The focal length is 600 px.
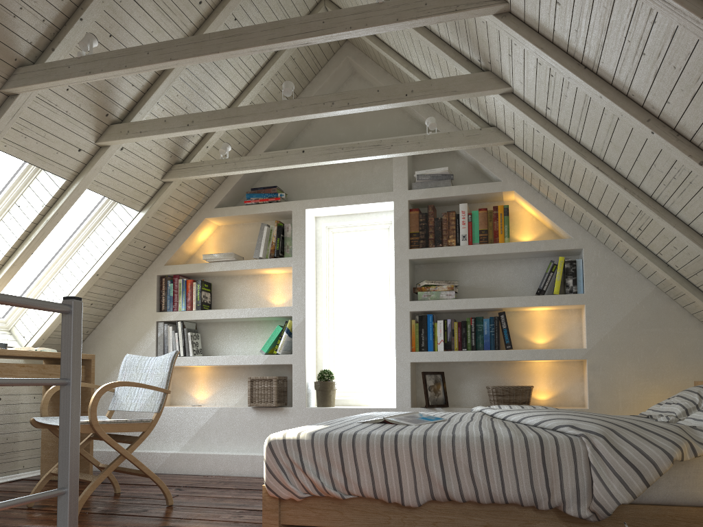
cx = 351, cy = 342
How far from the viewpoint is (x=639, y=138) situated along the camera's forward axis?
2.12 m

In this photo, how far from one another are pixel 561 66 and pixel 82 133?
2320mm

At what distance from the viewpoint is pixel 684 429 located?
174 cm

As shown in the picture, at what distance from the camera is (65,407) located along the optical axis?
1.40 meters

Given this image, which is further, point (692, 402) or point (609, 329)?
point (609, 329)

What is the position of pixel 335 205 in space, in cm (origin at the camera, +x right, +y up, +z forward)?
(-11, 90, 398)

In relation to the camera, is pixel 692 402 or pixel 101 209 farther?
pixel 101 209

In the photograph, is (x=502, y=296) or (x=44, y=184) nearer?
(x=44, y=184)

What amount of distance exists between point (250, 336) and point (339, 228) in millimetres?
992

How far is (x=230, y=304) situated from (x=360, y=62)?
1.87 meters

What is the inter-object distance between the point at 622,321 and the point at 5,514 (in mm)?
3390

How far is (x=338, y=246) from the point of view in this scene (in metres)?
4.34

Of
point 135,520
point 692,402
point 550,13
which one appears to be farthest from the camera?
point 135,520

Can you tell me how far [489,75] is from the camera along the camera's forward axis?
262 centimetres

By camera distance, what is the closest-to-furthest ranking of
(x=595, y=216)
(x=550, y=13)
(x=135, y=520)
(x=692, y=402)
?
1. (x=550, y=13)
2. (x=692, y=402)
3. (x=135, y=520)
4. (x=595, y=216)

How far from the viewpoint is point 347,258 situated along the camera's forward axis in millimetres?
4322

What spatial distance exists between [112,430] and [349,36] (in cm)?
201

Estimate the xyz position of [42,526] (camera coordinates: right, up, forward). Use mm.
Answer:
(-1344, -803, 2623)

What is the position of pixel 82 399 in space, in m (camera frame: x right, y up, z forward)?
(-1.72, -0.37, 3.86)

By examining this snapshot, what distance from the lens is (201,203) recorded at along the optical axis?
4.23 meters

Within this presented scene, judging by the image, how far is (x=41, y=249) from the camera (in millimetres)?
3825

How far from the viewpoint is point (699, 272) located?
276 cm

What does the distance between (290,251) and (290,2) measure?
1.47m
